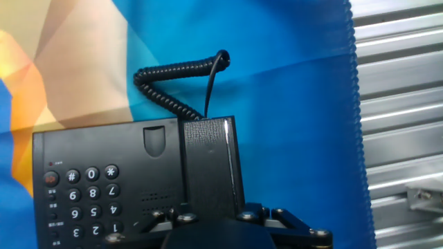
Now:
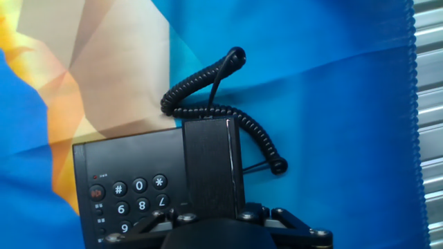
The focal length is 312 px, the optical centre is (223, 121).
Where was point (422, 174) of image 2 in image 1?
[367, 178]
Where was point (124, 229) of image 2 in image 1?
[74, 215]
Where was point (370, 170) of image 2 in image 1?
[317, 171]
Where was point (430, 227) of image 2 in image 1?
[376, 232]
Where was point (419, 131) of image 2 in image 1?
[362, 136]
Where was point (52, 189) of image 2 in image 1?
[12, 174]
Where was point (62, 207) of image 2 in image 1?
[19, 192]
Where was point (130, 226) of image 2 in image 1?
[80, 212]
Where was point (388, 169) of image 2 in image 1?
[334, 171]
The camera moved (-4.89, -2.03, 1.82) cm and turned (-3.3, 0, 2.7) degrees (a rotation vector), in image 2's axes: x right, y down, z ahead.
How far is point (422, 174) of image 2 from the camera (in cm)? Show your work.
In image 1: (367, 178)
Lens distortion: small
With the camera's turn undone = (367, 178) rotated by (3.3, 0, -2.7) degrees = (368, 153)
Shift in x = 368 - 422 = -54 px
Pixels from centre = 368 - 223 = 145 px
Depth = (focal length * move right - pixels from centre * move ahead) / shift = (312 * (-4.89) - 145 * 1.82) / (-54) = (-1525.68 - 263.9) / (-54) = -1789.58 / (-54) = 33.1 cm
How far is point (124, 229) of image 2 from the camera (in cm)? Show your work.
In image 1: (74, 215)
Lens distortion: small
With the camera's turn undone = (74, 215) rotated by (3.3, 0, -2.7) degrees = (80, 202)
Shift in x = 80 - 124 = -44 px
Pixels from centre = 80 - 223 = -143 px
Depth = (focal length * move right - pixels from centre * move ahead) / shift = (312 * (-4.89) - (-143) * 1.82) / (-44) = (-1525.68 - (-260.26)) / (-44) = -1265.42 / (-44) = 28.8 cm
